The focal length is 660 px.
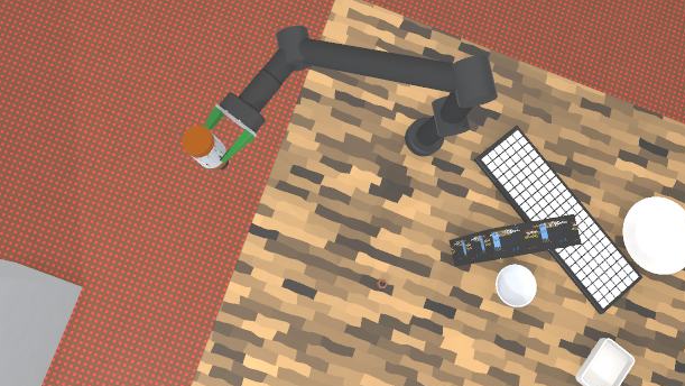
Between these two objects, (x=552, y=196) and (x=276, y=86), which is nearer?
(x=276, y=86)

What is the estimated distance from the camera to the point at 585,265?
1.502 metres

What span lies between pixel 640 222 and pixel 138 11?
1753mm

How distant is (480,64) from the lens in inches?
42.20

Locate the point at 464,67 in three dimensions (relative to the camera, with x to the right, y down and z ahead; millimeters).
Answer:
(194, -200, 1074)

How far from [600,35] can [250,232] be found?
1852 millimetres

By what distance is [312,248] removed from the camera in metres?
1.408

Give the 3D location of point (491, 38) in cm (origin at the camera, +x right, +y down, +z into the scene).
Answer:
(55.9, -58.4, 254.9)

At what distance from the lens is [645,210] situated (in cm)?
155.5

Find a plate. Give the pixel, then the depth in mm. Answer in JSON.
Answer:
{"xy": [659, 236], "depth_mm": 1557}

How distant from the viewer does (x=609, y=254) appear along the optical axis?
1.513m

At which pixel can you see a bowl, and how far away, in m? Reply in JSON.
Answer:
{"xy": [516, 285], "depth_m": 1.475}

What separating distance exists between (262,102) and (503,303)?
68.9 centimetres

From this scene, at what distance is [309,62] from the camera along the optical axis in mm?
1221

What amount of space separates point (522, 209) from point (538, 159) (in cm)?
12.1

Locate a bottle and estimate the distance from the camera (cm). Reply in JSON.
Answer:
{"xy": [204, 147], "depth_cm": 115.4}

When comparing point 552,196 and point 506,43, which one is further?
point 506,43

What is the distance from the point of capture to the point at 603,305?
4.889 ft

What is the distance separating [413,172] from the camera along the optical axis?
1.479 meters

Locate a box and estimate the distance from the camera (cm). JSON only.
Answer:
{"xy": [516, 240], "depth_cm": 126.0}

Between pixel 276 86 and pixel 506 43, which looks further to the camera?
pixel 506 43
